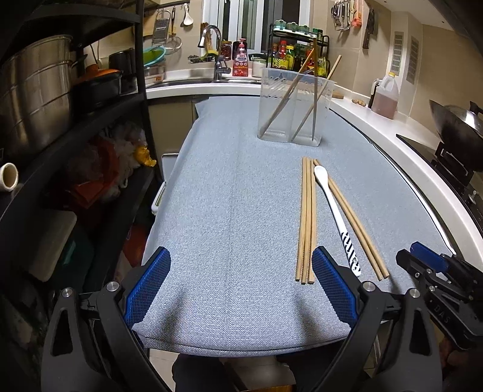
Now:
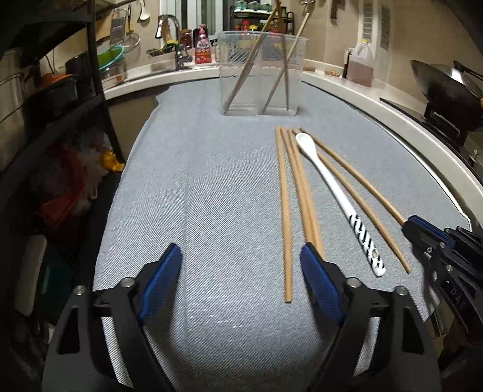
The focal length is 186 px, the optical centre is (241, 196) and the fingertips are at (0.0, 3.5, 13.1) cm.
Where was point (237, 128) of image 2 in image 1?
[269, 153]
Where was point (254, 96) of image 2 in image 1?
[285, 124]
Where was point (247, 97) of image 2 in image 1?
[280, 124]
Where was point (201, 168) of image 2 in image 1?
[241, 184]
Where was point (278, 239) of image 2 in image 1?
[290, 240]
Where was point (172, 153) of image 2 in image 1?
[218, 167]
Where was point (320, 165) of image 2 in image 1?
[328, 193]
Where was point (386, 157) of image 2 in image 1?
[387, 191]
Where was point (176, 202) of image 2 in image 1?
[223, 205]
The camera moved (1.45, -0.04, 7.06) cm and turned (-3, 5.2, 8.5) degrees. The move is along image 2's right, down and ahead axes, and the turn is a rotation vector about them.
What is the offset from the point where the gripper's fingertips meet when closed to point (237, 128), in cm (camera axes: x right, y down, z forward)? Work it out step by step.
Same point in image 1: (269, 153)
Lens distortion: too large to triangulate
Depth by eye ~ 26.4 cm
Right of the camera ~ -0.7 cm
Down from the camera ~ -10.0 cm
Offset = (right, down, depth) - fingertips = (-0.7, -10.0, 26.4) - (0.0, 3.5, 13.1) = (-0.7, -13.5, 13.3) cm
Between the fingers? no
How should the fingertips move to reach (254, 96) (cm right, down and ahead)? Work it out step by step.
Same point in image 1: (285, 124)
Lens distortion: too large to triangulate
Depth by eye ~ 29.4 cm
Right of the camera ~ 2.1 cm
Down from the camera ~ -17.5 cm
Offset = (right, down, depth) - fingertips = (2.1, -17.5, 29.4) - (0.0, 3.5, 13.1) = (2.1, -21.0, 16.3) cm
Between the fingers? no
